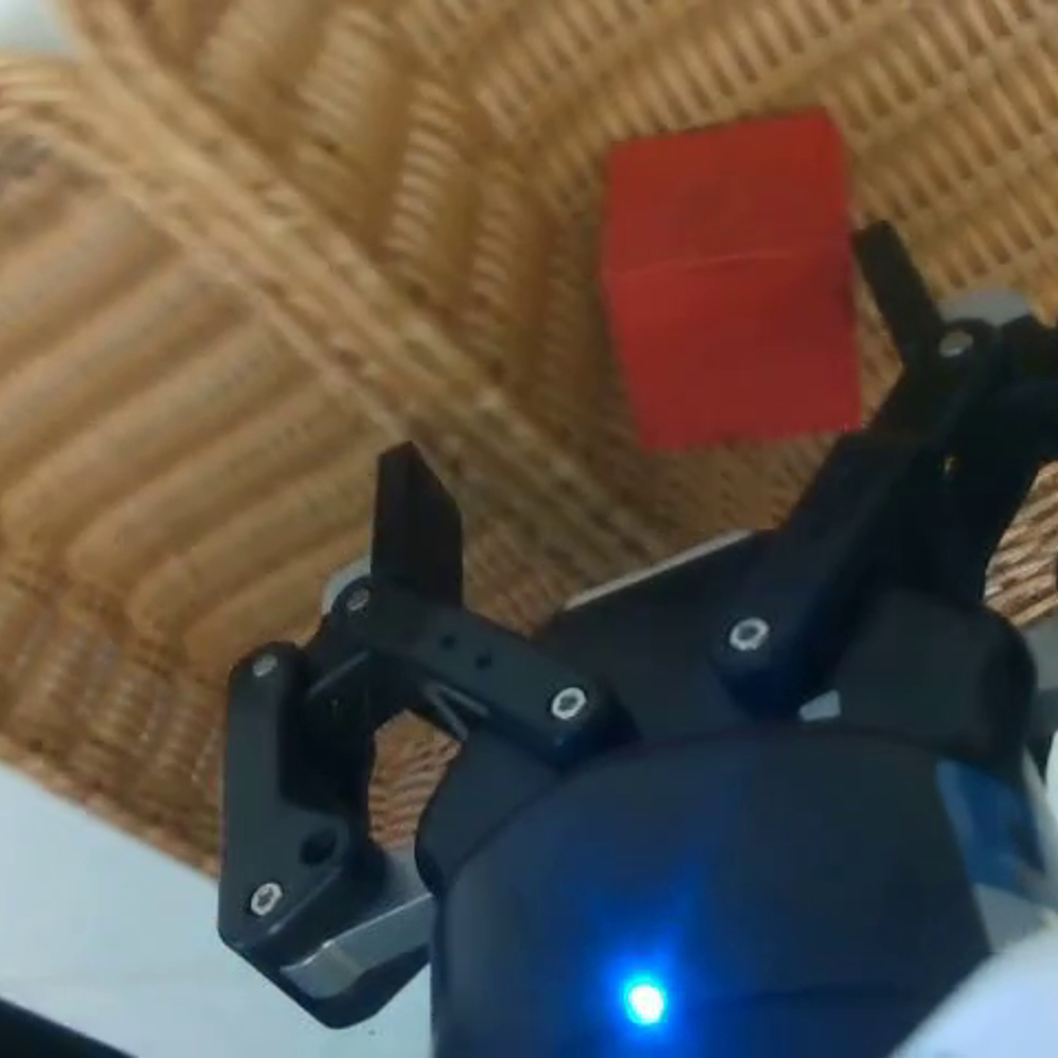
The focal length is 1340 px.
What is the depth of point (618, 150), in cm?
29.9
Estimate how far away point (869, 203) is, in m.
0.311
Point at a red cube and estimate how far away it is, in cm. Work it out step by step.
Pixel: (732, 276)
Endpoints: (714, 127), (744, 438)
Size in the image = sqrt((744 - 714)^2 + (438 - 127)^2) = 312 px
Real size ≈ 6.8 cm
Depth = focal length * real size / size in the image = 1340 * 6.8 / 312 = 29.2 cm
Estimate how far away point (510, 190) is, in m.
0.303
